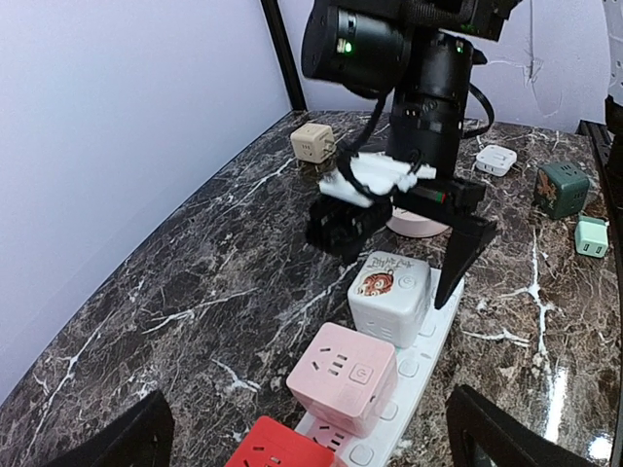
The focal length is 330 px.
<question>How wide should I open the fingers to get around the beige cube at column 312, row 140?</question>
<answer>76 millimetres wide.</answer>
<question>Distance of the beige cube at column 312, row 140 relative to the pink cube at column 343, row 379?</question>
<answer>441 millimetres or so.</answer>
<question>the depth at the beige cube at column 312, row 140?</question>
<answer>Around 563 millimetres.</answer>
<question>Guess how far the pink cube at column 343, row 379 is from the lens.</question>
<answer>206 millimetres.</answer>
